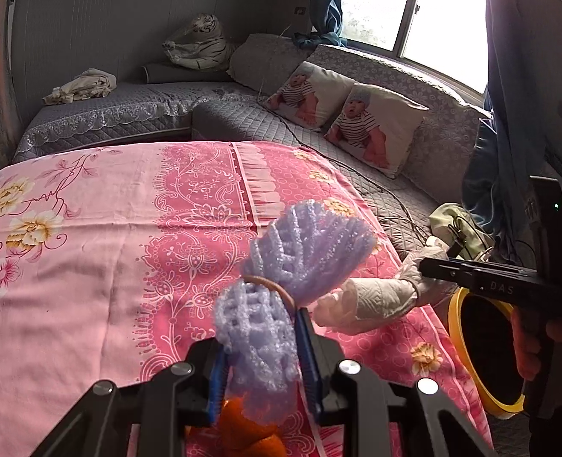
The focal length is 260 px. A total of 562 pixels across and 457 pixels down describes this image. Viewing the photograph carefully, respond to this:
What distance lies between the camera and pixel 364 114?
103.9cm

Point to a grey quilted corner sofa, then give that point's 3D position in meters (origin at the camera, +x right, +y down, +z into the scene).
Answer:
(220, 108), at (-0.282, -0.586, 1.157)

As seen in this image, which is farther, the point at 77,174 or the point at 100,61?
the point at 100,61

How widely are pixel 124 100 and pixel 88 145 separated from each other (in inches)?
13.84

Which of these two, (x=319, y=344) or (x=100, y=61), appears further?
(x=100, y=61)

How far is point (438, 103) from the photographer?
97.0 centimetres

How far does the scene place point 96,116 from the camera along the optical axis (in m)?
0.954

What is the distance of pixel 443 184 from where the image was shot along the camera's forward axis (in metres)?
0.965

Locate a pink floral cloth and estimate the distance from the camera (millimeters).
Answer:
(92,241), 247 millimeters

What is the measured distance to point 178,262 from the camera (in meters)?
0.258

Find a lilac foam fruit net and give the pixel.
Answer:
[257,325]

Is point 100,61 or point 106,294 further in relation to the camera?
point 100,61

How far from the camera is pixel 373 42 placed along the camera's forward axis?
4.886 ft

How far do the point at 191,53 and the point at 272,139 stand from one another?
1420 mm

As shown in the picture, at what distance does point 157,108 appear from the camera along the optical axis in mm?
1137

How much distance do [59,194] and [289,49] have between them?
5.831 ft

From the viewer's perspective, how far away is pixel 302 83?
4.045ft

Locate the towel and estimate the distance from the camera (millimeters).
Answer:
[365, 305], 170 millimeters

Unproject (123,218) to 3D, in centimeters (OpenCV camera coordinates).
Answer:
(-19.8, -1.7, 28.8)

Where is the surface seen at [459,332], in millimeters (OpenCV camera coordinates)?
(270, 144, 301)

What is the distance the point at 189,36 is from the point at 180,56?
0.605 feet
